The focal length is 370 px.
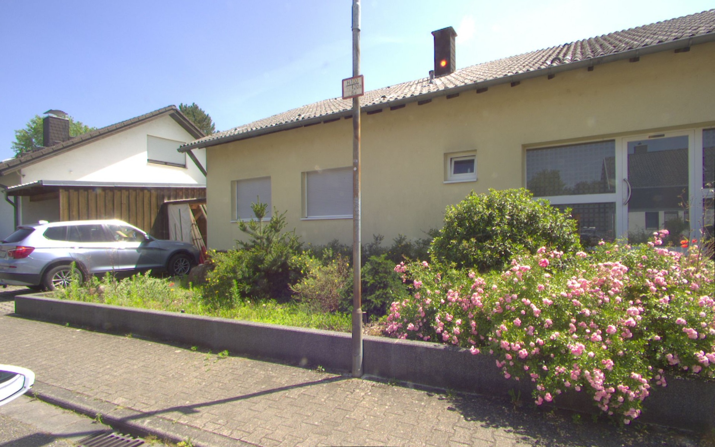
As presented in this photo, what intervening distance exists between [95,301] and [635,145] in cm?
986

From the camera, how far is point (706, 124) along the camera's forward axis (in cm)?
566

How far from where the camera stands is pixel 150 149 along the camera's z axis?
16680mm

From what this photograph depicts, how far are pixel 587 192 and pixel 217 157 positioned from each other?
10.1 m

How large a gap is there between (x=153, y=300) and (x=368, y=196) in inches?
193

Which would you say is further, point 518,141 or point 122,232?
point 122,232

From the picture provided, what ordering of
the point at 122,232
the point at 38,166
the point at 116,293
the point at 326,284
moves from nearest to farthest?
the point at 326,284 → the point at 116,293 → the point at 122,232 → the point at 38,166

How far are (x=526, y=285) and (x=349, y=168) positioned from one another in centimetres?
639

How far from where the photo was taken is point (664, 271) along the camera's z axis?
3.31m

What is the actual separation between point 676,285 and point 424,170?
17.7 feet

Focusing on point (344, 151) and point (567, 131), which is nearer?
point (567, 131)

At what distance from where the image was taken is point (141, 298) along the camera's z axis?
6504mm

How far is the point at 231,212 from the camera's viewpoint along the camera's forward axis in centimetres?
1123

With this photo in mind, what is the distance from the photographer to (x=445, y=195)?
7694 millimetres

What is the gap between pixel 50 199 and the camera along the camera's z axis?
13444mm

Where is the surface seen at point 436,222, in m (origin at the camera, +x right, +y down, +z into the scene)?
(1.67, -0.15, 7.80)

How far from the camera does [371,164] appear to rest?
8602 millimetres

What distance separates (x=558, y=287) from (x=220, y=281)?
19.2 feet

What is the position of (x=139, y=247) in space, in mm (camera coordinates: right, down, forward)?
(-5875, 432, 9824)

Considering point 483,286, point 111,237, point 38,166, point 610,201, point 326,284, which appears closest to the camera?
point 483,286

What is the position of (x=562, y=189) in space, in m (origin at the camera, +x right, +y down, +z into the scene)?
(3.87, -0.74, 6.90)

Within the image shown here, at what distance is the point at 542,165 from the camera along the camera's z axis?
23.3 feet
